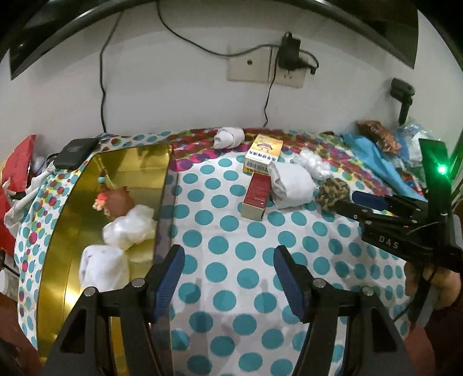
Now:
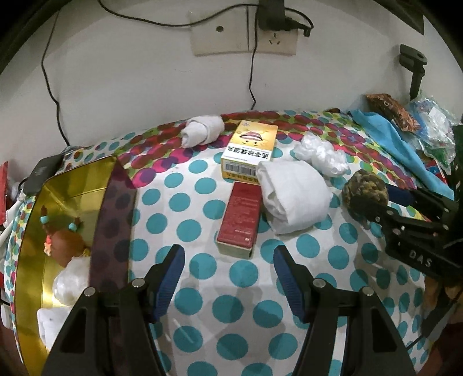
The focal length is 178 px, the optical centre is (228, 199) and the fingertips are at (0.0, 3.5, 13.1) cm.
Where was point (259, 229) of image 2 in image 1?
[267, 205]
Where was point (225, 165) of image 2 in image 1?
[247, 162]
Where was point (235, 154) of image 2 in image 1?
[254, 156]
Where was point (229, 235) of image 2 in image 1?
[250, 200]
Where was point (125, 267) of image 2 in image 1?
[169, 222]
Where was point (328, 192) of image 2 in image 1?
[312, 184]
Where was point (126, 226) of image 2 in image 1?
[170, 196]
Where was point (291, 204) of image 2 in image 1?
[289, 186]
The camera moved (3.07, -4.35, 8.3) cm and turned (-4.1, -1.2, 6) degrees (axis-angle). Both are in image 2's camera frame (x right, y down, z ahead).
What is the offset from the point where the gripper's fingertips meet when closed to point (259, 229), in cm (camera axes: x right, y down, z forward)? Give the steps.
Same point in image 1: (267, 205)
Lens distortion: small
With the camera's turn undone = (267, 205) rotated by (4.1, 1.2, -6) degrees = (271, 188)
Disparity in y = 188 − 229 = -41 px
Pixels from centre = 188 − 199 = -11 px
Depth = (focal length × move down − pixels from centre × move ahead) / disparity = (178 × (-4.35) − (-11) × 8.3) / (-41) = (-774.3 − (-91.3)) / (-41) = -683 / (-41) = 16.7 cm
Right of the camera = (x − centre x) × depth / focal length = (259 − 228) × 16.7 / 178 = 2.9 cm
Down from the camera = (y − centre y) × depth / focal length = (229 − 199) × 16.7 / 178 = 2.8 cm
From the fingertips = (right, down, depth) − fingertips = (2.9, 2.8, 16.7) − (0.0, 3.5, 13.1) = (2.9, -0.7, 3.6) cm
Between the fingers? no
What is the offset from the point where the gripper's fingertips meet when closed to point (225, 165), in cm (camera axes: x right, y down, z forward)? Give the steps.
Same point in image 1: (247, 162)
Lens distortion: small
With the camera's turn undone = (247, 162) rotated by (4.1, 1.2, -6) degrees = (246, 146)
Disparity in x = 246 − 225 = 21 px
Pixels from centre = 246 − 228 = 18 px
Depth = (focal length × move right − pixels from centre × move ahead) / disparity = (178 × 3.07 − 18 × 8.3) / 21 = (546.46 − 149.4) / 21 = 397.06 / 21 = 18.9 cm
Right of the camera = (x − centre x) × depth / focal length = (225 − 228) × 18.9 / 178 = -0.3 cm
Down from the camera = (y − centre y) × depth / focal length = (165 − 199) × 18.9 / 178 = -3.6 cm
From the fingertips = (right, down, depth) − fingertips = (-0.3, -3.6, 18.9) − (0.0, 3.5, 13.1) = (-0.3, -7.1, 5.8) cm
Between the fingers? no
